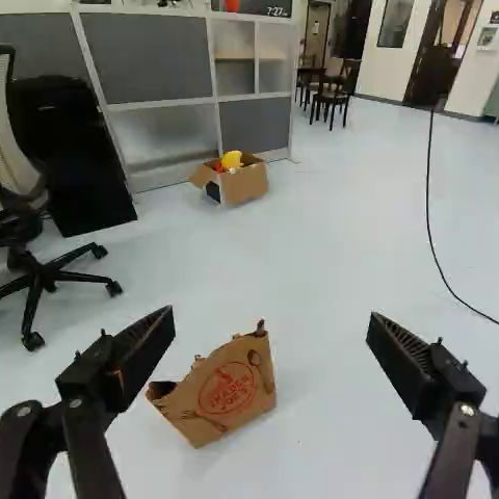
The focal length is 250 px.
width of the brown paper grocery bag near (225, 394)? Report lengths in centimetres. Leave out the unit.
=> 33.4
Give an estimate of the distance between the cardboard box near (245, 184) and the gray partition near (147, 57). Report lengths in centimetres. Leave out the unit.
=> 101.8
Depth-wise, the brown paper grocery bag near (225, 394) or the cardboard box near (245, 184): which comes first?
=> brown paper grocery bag
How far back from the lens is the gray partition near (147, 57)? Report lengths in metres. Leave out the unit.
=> 1.605
